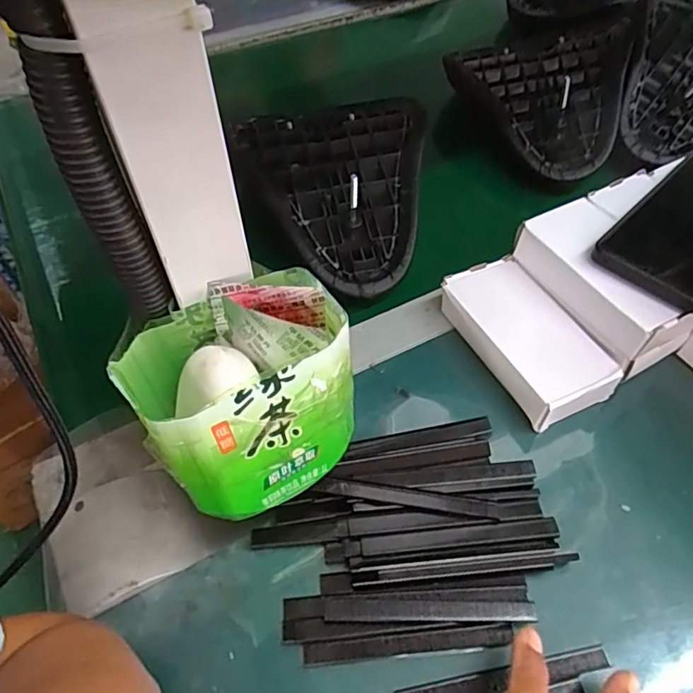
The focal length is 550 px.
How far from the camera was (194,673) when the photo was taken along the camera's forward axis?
0.287 metres

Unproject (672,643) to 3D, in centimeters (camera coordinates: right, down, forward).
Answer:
(17.2, 15.6, 29.2)

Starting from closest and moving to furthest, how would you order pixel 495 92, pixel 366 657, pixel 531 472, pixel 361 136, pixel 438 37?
pixel 366 657 < pixel 531 472 < pixel 361 136 < pixel 495 92 < pixel 438 37

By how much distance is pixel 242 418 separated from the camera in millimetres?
245

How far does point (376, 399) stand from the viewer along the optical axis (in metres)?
0.387

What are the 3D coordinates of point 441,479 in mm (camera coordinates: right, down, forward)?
(58, 81, 339)

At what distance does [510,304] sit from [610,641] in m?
0.221

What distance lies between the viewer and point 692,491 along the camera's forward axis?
0.341 meters

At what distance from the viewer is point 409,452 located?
0.355m

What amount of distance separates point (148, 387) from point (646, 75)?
1.963 ft

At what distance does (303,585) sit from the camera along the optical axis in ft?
1.015

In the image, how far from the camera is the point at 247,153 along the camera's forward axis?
495mm

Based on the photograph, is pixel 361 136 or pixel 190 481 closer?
pixel 190 481

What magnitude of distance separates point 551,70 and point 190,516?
1.911ft

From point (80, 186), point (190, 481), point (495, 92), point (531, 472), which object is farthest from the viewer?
point (495, 92)

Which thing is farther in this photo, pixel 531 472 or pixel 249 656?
pixel 531 472

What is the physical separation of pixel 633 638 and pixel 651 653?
0.034ft

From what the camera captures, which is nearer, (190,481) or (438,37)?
(190,481)

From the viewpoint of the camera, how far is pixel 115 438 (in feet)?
1.213

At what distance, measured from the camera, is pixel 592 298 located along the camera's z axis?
386mm

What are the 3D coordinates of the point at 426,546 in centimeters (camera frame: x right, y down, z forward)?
(4.5, 11.3, 31.2)

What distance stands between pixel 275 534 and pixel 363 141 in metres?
0.357

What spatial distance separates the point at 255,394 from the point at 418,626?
0.158 meters
